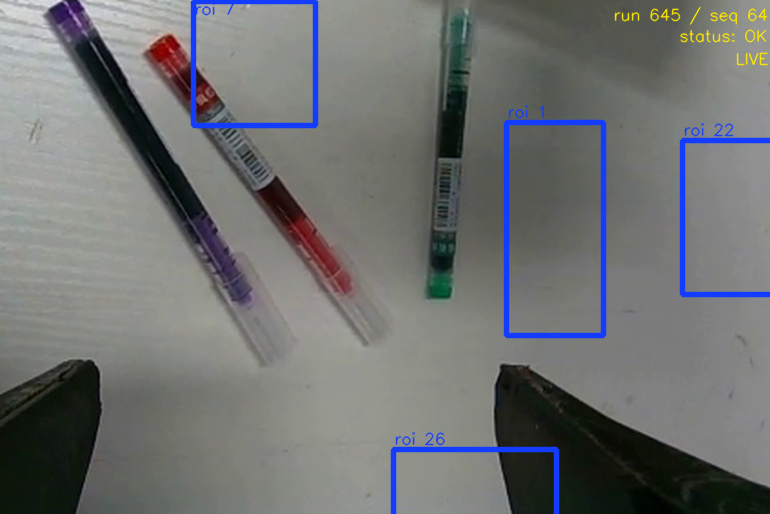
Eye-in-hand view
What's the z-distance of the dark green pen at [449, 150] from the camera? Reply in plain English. Along the camera's viewing axis, the dark green pen at [449, 150] is 0.287 m out.
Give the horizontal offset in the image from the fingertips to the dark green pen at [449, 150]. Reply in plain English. Measured sideways from the fingers, the position of the dark green pen at [449, 150] is 0.057 m to the right.
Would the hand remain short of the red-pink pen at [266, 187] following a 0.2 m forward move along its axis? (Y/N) N
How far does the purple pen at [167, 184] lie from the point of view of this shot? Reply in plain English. The purple pen at [167, 184] is at a depth of 0.234 m.
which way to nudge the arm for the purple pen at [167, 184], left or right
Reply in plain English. With respect to the fingers, the purple pen at [167, 184] is located on the left.
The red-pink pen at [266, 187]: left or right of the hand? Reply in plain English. With the gripper as reference, the red-pink pen at [266, 187] sits to the left.
